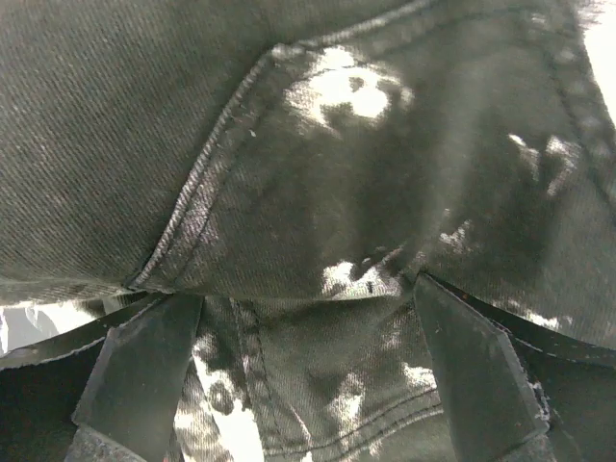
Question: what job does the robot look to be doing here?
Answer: It looks like it's handling or grasping a piece of dark fabric, probably a garment.

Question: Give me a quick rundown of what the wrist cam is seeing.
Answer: A close-up of dark, denim-like fabric with stitched seams and scattered white blotches fills most of the frame. The cloth is folded or bunched, with one section overlapping another. Two dark gripper fingers poke in from the bottom left and bottom right, and there are small pale areas at the edges.

Question: Camera distance of pixel <233, 195> in inches? Roughly is fine. Just the number.
Answer: 4

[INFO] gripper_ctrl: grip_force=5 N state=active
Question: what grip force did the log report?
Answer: The log reported a grip force of 5 N.

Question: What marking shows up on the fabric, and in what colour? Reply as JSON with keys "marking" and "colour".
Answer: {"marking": "irregular blotches", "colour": "white"}

Question: Estimate how far from the lens the point at <318, 143> is. (in inches) Roughly is fine. Just the number.
Answer: 4

